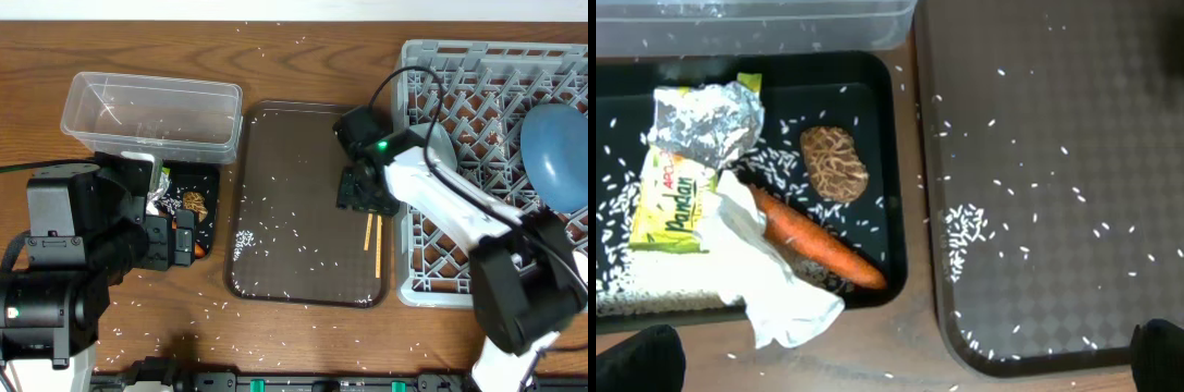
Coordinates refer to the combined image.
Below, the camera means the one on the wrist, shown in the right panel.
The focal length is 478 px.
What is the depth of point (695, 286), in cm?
34.6
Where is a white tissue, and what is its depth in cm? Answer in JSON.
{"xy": [766, 282], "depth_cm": 29.1}
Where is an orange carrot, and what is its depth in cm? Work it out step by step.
Location: (815, 244)
Opposite edges: (760, 211), (885, 287)
Apparent span = √((885 - 760)² + (287 - 211)²) = 146 px
Actual span ≈ 10.4 cm
Distance from the camera = focal length × actual span / apparent span = 478 × 10.4 / 146 = 34.0 cm
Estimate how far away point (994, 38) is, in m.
0.408
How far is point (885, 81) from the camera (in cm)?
36.6
